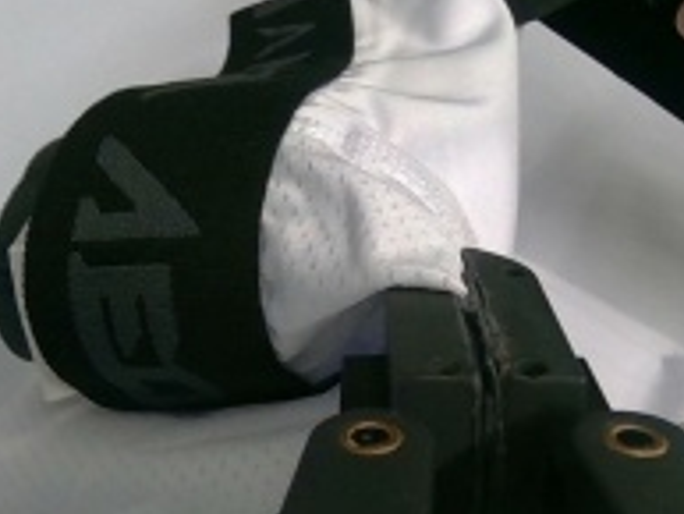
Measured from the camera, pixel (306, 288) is 10 cm away.
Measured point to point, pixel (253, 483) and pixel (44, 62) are 20 cm apart.
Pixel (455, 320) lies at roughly 9 cm from the camera.
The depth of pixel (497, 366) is 8 cm.
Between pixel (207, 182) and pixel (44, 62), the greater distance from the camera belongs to pixel (44, 62).
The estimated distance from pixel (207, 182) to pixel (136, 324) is 3 cm.
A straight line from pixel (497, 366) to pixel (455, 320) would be 1 cm long.
